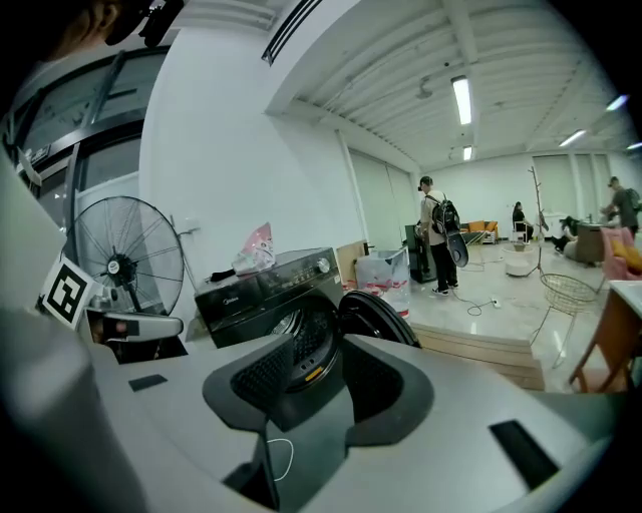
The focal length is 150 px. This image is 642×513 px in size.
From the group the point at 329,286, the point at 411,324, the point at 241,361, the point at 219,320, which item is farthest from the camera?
the point at 411,324

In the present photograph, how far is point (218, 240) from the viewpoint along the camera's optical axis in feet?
3.31

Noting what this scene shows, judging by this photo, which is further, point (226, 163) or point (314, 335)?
point (226, 163)

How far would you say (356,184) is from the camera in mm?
2028

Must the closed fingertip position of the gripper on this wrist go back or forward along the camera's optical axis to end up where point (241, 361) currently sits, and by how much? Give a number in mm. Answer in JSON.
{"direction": "back", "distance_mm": 41}

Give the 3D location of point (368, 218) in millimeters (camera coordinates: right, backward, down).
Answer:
(880, -2492, -710)

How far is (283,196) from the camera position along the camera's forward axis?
1.35 m

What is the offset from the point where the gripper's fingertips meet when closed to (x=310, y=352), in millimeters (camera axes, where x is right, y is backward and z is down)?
(-32, -623, 437)

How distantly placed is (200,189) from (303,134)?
1.34 metres

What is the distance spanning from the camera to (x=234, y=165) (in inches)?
41.31

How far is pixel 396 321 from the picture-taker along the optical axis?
0.35 m

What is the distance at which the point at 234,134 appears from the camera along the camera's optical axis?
3.333ft

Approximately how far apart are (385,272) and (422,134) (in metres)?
3.24

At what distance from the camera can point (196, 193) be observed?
888 mm

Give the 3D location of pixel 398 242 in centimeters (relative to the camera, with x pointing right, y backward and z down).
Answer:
(189.2, -327.6, -39.6)

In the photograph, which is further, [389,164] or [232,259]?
[389,164]

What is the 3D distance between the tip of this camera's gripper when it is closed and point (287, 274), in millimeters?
458

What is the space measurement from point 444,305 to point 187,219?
2.81m

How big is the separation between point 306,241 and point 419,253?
2111mm

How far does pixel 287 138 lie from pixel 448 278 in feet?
9.55

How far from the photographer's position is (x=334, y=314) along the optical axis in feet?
2.35

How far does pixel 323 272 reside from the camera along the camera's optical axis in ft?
2.13

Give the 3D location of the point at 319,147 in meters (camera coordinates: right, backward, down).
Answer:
(0.022, -1.652, -1.417)

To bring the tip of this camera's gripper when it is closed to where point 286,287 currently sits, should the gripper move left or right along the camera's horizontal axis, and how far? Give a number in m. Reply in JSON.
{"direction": "left", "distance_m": 0.108}

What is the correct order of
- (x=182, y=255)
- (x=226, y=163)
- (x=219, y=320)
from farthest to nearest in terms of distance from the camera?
(x=226, y=163) > (x=182, y=255) > (x=219, y=320)

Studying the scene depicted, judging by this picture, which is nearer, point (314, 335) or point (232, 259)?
point (314, 335)

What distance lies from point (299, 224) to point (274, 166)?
62.0 cm
